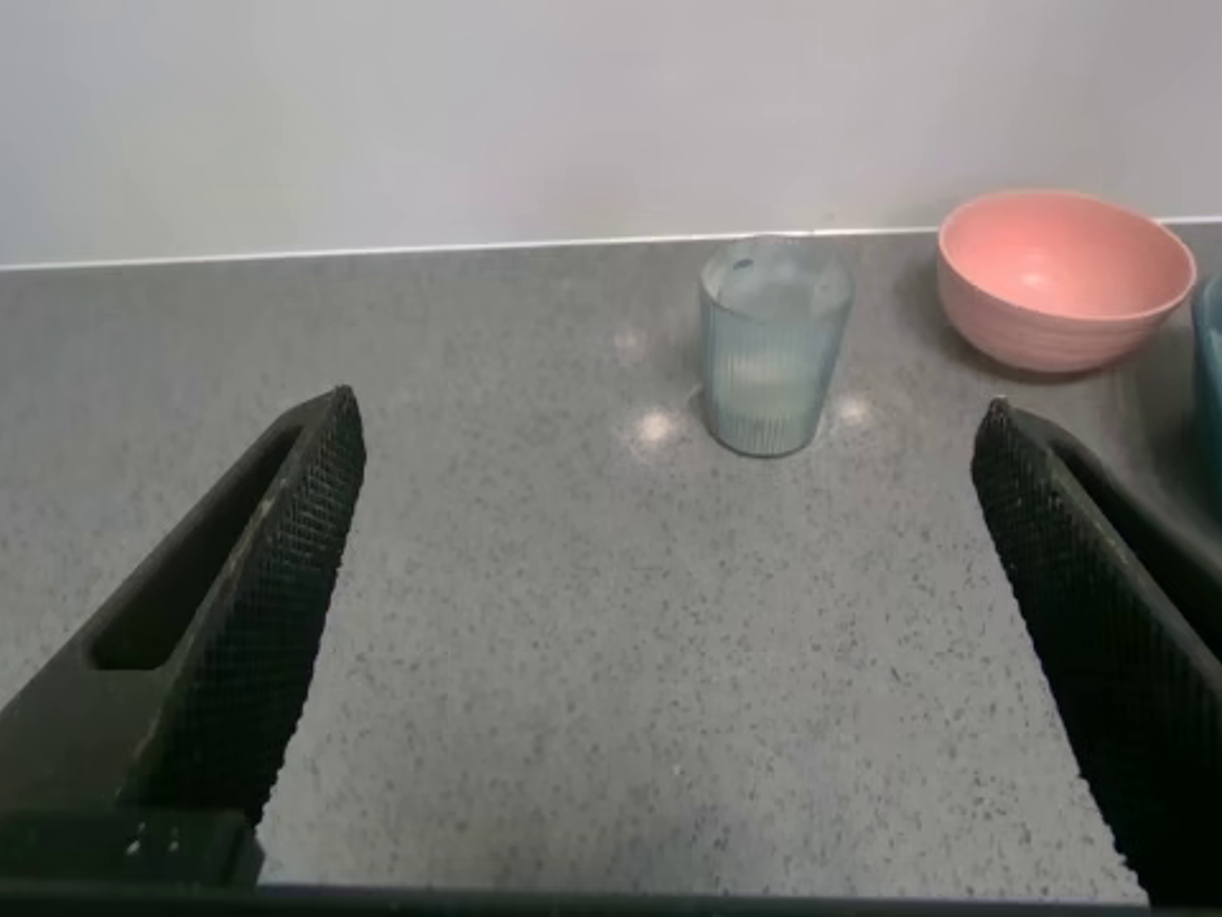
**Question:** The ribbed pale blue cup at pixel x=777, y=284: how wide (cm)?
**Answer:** ~7.3 centimeters.

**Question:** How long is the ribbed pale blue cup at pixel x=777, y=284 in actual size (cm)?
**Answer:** ~12.8 centimeters.

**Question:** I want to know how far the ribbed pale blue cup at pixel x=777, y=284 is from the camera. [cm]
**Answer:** ~48.8 centimeters.

